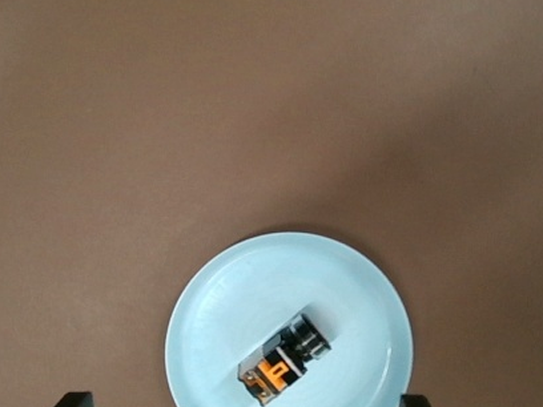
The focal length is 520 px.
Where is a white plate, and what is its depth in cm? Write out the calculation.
Position in the image: (262, 281)
Endpoints: (165, 353), (411, 353)
Apparent size = 411 − 165 = 246 px
Physical size ≈ 18.6 cm
Distance = focal length × physical size ÷ apparent size = 520 × 18.6 ÷ 246 = 39.3 cm
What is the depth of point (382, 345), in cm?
39.8
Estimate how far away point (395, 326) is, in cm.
39.3
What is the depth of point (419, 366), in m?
0.41
